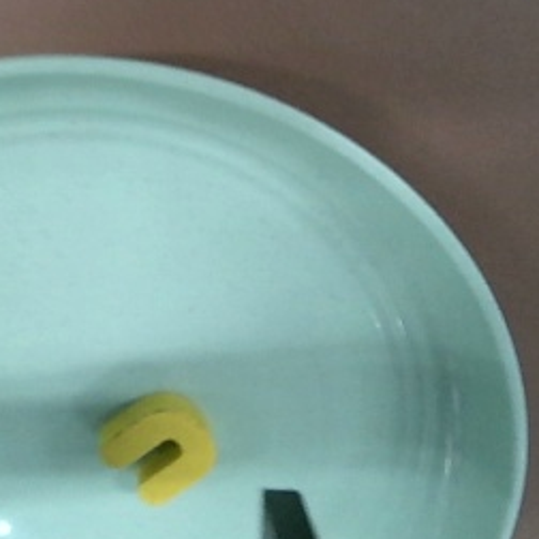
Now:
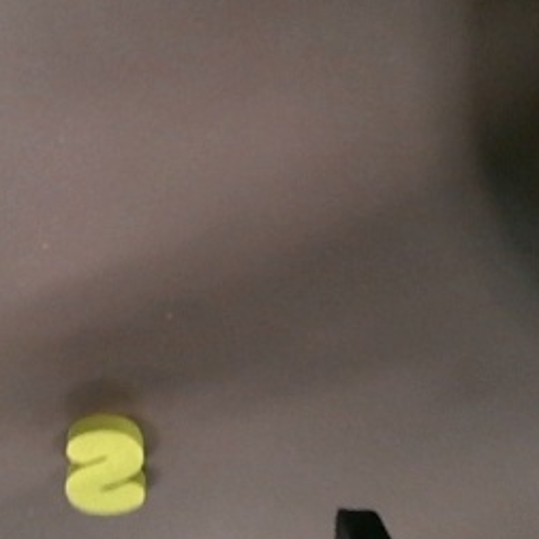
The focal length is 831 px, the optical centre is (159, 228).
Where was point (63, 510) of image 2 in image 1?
out of view
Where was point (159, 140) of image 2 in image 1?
out of view
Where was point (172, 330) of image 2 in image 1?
out of view
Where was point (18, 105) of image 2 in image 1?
out of view
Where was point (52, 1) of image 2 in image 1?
out of view
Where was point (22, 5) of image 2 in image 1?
out of view
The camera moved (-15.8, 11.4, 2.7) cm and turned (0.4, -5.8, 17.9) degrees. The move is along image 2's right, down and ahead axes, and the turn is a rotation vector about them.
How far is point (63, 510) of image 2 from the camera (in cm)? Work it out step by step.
In image 1: out of view, so can't triangulate
Depth ≈ 21.7 cm
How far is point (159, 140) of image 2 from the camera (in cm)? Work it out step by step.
In image 1: out of view, so can't triangulate
Depth ≈ 18.4 cm
